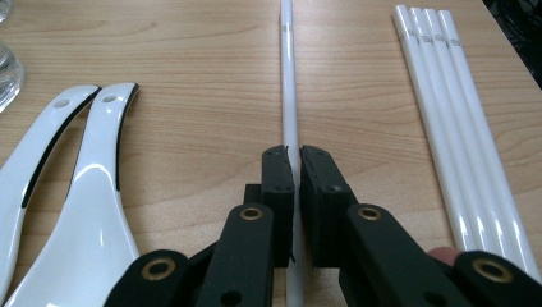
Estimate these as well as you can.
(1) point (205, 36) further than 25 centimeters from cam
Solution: no
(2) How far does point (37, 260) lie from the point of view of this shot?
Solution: 8.8 centimeters
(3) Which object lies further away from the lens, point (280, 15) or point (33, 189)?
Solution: point (280, 15)
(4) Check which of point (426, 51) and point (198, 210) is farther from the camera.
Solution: point (426, 51)
